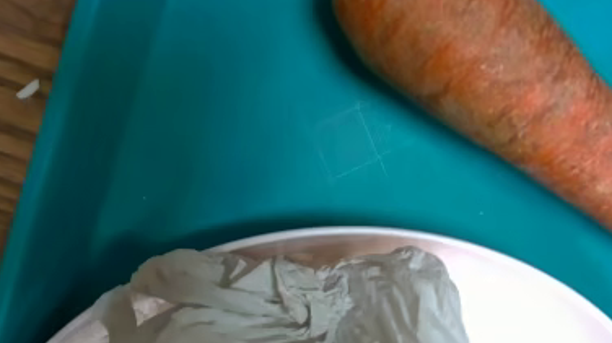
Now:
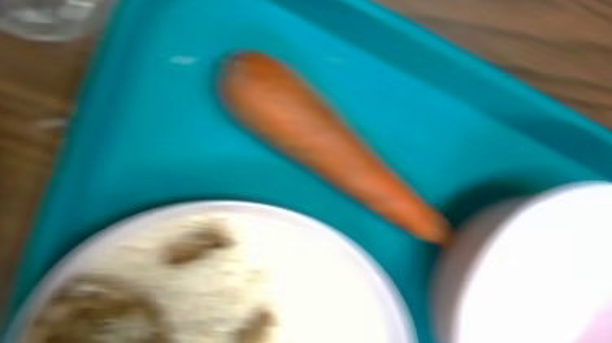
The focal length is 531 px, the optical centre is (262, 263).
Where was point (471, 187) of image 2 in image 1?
out of view
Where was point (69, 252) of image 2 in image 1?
[65, 314]
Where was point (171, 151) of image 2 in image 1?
[241, 134]
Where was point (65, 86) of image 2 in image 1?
[54, 21]
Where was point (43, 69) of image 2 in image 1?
out of view
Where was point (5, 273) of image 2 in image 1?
out of view
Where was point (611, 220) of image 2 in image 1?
out of view
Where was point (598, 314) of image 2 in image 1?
out of view
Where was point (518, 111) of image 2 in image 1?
out of view
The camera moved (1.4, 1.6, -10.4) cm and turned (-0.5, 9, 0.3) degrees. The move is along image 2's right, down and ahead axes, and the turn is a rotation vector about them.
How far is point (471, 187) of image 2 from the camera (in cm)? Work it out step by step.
Match in image 1: out of view, so can't triangulate
Depth ≈ 25.9 cm
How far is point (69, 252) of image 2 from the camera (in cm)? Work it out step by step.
Match in image 1: (65, 314)
Lens distortion: small
Without the rotation = (65, 314) rotated by (0.5, -9, -0.3) degrees = (-36, 314)
Disparity in x = -36 - 69 = -105 px
Pixels from centre = -36 - 262 = -298 px
Depth = (focal length * move right - pixels from centre * move ahead) / disparity = (531 * 1.4 - (-298) * (-10.4)) / (-105) = (743.4 - 3099.2) / (-105) = -2355.8 / (-105) = 22.4 cm
